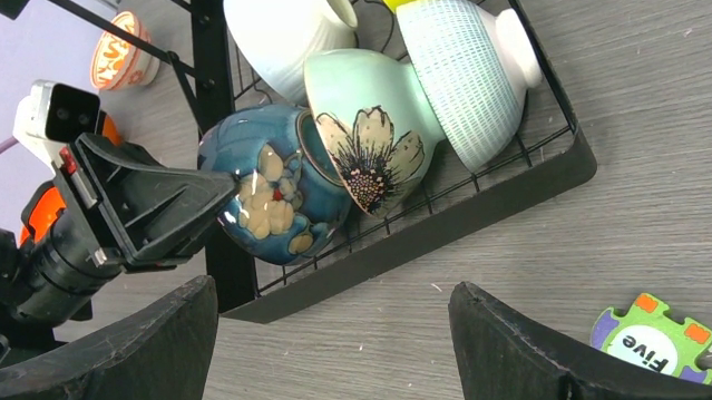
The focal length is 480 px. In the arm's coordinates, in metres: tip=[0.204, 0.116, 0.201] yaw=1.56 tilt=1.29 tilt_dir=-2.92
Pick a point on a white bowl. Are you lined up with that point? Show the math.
White bowl: at (474, 59)
Going straight down, the gripper lands at: (530, 343)
Offset right in the image: about 0.021 m, after correcting for the viewing angle (in raw pixels, the point is left of the landing spot)
Offset up in the image: about 0.136 m
Image right, in the arm's axes = (cos(yaw), sin(yaw)) = (cos(1.56), sin(1.56)) = (0.011, 1.000)
Image up, in the arm's axes = (-sin(yaw), cos(yaw)) = (-1.000, 0.011)
Move = offset right * image right + offset up * image up = 0.021 * (0.011, 1.000) + 0.136 * (-1.000, 0.011) = (-0.136, 0.022) m
Target = tip + move = (0.204, 0.116) + (-0.136, 0.022) = (0.068, 0.138) m
Distance to move = sqrt((-0.136)^2 + 0.022^2) = 0.138 m
Lined up (within 0.02 m)? 0.138 >= 0.02, so no
